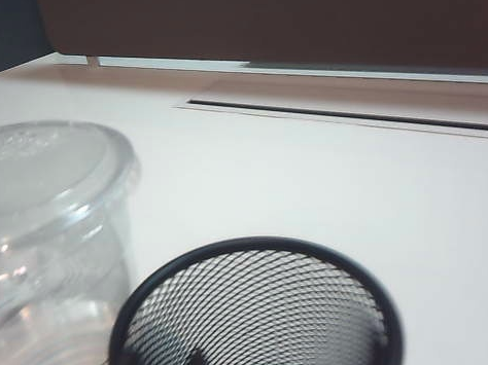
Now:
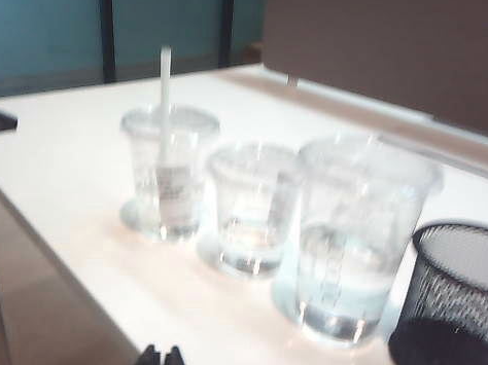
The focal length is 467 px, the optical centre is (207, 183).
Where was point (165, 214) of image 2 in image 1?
out of view
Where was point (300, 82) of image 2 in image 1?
[100, 59]
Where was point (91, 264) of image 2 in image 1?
out of view
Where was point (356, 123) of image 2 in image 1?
[166, 92]
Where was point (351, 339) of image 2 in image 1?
out of view
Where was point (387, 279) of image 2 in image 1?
out of view
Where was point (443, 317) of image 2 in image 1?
out of view
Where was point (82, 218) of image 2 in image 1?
out of view
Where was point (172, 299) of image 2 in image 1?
out of view
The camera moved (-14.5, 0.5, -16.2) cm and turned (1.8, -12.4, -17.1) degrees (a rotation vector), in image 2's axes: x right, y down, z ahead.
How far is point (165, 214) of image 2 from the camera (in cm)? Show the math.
Match in image 1: out of view, so can't triangulate
Estimated depth ≈ 46.0 cm
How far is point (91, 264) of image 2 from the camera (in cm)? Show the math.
Match in image 1: out of view, so can't triangulate
Estimated depth ≈ 43.9 cm
